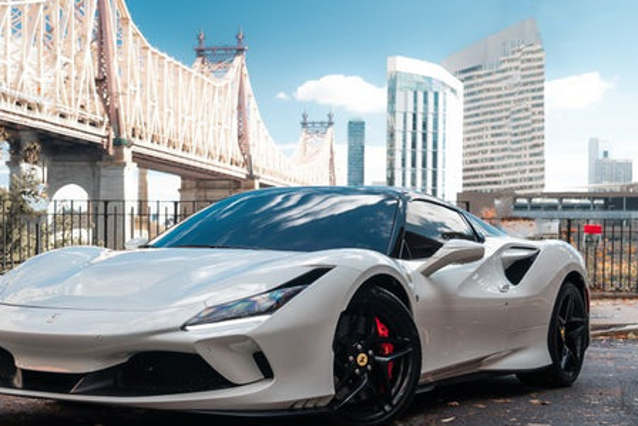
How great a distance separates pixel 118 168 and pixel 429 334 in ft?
132

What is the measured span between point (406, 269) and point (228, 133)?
60705 millimetres

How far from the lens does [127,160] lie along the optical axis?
43.7 m

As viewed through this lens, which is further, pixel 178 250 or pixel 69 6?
pixel 69 6

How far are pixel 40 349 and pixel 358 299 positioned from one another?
51.9 inches

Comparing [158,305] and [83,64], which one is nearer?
[158,305]

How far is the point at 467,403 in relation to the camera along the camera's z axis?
4968mm

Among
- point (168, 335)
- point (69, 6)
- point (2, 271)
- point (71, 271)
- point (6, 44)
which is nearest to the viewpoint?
point (168, 335)

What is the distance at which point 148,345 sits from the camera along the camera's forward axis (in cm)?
344

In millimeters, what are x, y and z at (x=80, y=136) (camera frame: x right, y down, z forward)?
(-10283, -3301, 40349)

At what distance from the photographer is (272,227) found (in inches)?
180

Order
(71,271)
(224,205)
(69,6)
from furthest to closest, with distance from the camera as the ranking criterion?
(69,6) > (224,205) > (71,271)

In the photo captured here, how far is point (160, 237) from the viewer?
15.9ft

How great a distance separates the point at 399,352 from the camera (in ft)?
13.8

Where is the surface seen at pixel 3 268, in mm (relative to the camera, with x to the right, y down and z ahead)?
(-5197, 914, 15257)

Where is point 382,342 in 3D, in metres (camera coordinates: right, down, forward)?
(0.28, 0.58, 4.15)

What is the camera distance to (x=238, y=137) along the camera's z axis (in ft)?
223

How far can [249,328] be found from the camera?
3507 mm

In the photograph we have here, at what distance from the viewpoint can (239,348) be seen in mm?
3505

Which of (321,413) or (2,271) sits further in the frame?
(2,271)

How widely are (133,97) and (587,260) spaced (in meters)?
36.6

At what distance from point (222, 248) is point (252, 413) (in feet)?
3.40

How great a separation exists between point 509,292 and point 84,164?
4116 cm
